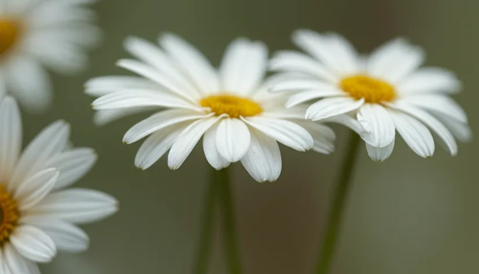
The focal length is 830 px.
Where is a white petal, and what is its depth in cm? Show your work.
Pixel: (140, 100)
Endpoints: (94, 101), (198, 107)
Span in the image = sqrt((198 - 94)^2 + (107 - 101)^2) = 104 px
Real span ≈ 2.0 cm
Depth = focal length * real span / span in the image = 830 * 2.0 / 104 = 16.0 cm
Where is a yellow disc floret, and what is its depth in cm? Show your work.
Pixel: (231, 105)
Endpoints: (199, 101), (262, 110)
Span in the image = sqrt((262 - 199)^2 + (110 - 101)^2) = 64 px
Real span ≈ 1.3 cm
Depth = focal length * real span / span in the image = 830 * 1.3 / 64 = 16.9 cm
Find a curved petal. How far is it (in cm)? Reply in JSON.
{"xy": [262, 158], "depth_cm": 15.0}
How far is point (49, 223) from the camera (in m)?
0.151
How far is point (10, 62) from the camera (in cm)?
19.2
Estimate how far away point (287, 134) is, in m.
0.151
